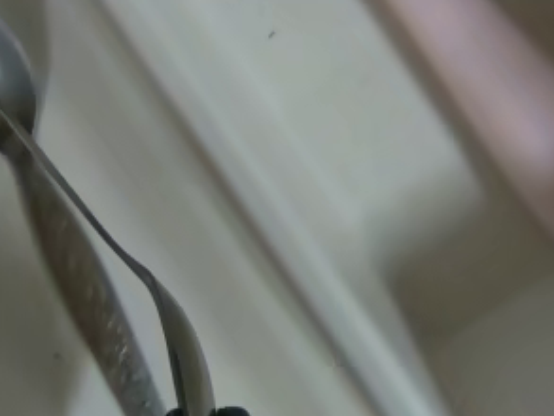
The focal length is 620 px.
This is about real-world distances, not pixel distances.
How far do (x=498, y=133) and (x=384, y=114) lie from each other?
2.4cm

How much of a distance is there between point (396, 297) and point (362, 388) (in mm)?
21

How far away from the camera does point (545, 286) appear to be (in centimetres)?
13.4

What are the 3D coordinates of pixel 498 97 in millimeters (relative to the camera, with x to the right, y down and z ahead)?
(47, -23, 136)

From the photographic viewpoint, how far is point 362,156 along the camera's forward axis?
0.139 meters

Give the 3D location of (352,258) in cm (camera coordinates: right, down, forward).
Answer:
(1.6, 1.1, 13.8)

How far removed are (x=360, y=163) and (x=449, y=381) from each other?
0.165ft

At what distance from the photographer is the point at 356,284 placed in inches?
5.43

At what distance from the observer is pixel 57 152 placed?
0.145m

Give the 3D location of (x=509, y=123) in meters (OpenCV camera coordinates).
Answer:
(0.049, -0.018, 0.136)

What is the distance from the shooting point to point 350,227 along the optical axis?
138mm

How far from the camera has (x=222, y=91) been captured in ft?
0.464

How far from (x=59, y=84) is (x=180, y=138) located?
3.3 cm

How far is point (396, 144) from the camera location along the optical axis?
138 mm

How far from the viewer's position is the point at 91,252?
0.472ft

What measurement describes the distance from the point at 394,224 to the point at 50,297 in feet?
0.271

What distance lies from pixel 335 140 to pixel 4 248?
0.274 feet

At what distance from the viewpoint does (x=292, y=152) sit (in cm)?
14.0
